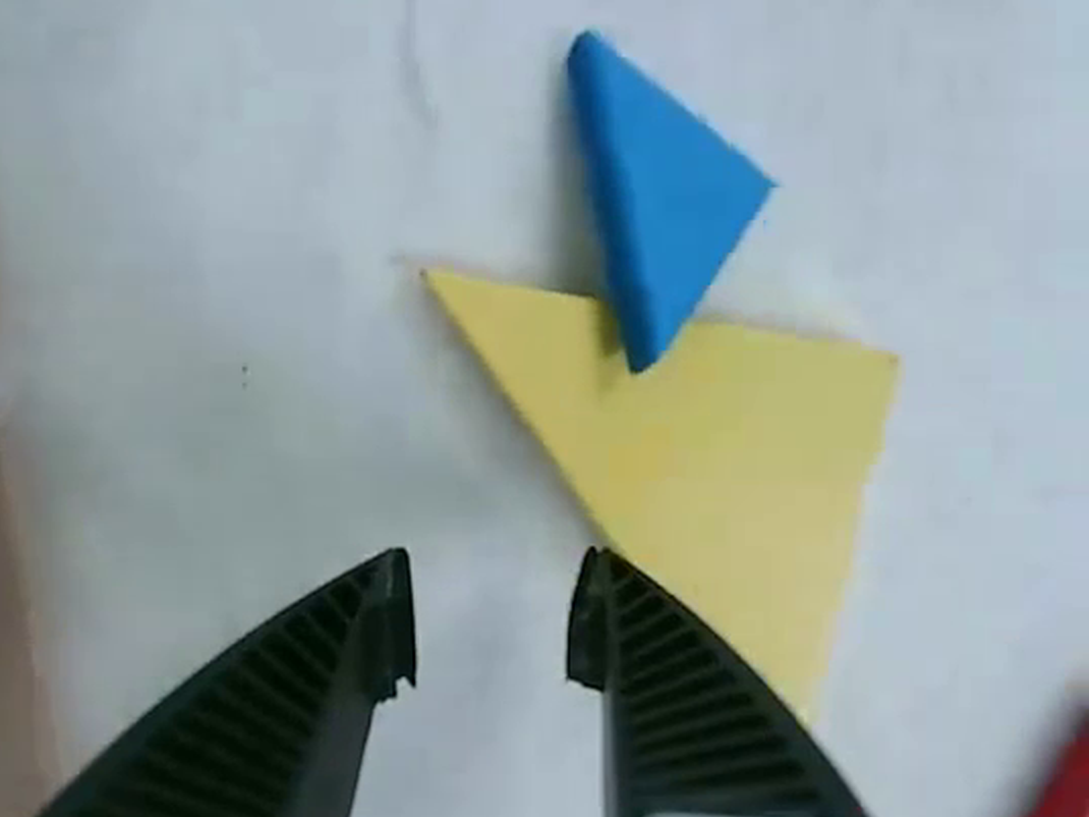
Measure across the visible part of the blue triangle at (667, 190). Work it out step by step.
True size: about 2.5 cm
Edge pixels: (593, 205), (763, 171)
Size in pixels = sqrt((763 - 593)^2 + (205 - 171)^2) = 173 px
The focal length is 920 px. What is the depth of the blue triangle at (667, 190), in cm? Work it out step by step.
Distance = focal length * true size / size in pixels = 920 * 2.5 / 173 = 13.3 cm
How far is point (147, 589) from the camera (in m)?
0.146
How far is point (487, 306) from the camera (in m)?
0.138
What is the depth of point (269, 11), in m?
0.135
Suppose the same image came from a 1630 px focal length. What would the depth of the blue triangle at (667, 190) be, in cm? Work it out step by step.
Distance = focal length * true size / size in pixels = 1630 * 2.5 / 173 = 23.6 cm
